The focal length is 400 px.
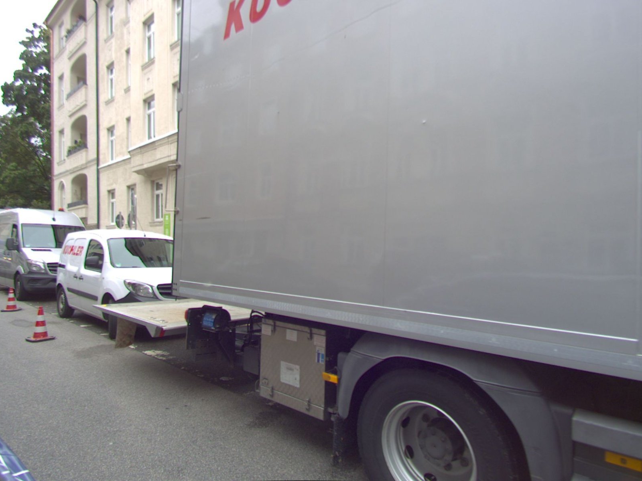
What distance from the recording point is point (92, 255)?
7.11 metres

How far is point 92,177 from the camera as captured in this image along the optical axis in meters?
24.6

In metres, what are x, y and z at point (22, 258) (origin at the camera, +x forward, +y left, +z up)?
(10.11, 7.74, -0.46)

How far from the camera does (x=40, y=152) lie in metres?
43.8

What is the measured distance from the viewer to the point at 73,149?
26463 millimetres

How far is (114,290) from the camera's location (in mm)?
6018

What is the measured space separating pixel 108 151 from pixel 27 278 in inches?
607

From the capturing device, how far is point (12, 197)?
37.7m

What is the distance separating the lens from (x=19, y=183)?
38.6 meters

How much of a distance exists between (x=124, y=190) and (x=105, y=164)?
3302mm

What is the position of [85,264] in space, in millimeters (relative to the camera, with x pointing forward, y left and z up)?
(6367, 3826, -379)

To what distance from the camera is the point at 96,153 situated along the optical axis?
79.0ft

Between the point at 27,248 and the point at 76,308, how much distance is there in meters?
4.53

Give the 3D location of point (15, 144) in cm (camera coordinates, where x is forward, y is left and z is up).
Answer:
(3937, 3097, 950)

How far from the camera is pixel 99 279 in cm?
646
